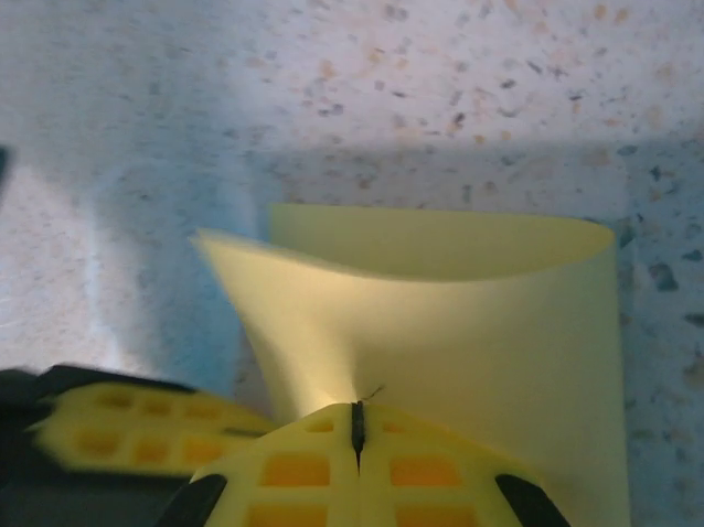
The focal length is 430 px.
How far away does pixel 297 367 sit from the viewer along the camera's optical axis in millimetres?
136

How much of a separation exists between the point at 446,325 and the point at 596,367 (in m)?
0.034

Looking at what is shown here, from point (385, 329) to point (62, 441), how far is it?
80 mm

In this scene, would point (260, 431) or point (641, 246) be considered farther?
point (260, 431)

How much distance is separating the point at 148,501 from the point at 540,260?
0.091 meters

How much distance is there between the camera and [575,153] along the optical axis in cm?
7.3

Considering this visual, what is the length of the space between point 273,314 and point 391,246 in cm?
5.6

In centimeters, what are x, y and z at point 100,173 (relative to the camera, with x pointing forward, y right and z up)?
(18.0, -10.5, 3.8)

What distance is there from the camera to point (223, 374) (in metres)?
0.144

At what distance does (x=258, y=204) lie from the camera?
123 mm

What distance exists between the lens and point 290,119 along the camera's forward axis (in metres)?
0.111

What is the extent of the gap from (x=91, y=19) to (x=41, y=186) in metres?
0.097

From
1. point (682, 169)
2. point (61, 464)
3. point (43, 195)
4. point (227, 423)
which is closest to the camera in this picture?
point (682, 169)

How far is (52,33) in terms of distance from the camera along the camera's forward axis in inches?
7.49

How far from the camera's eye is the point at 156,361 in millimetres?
172

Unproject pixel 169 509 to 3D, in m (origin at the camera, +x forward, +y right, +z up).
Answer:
(0.055, -0.024, -0.032)

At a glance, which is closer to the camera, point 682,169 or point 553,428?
point 682,169

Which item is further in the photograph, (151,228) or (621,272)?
(151,228)

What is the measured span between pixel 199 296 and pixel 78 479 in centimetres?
7.0

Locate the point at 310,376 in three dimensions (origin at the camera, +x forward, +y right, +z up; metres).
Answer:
(0.135, -0.013, -0.035)

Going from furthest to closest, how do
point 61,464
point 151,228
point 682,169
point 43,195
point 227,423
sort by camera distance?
1. point 43,195
2. point 151,228
3. point 227,423
4. point 61,464
5. point 682,169

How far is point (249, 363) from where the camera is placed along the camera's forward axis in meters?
0.135

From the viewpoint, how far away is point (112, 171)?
0.569ft
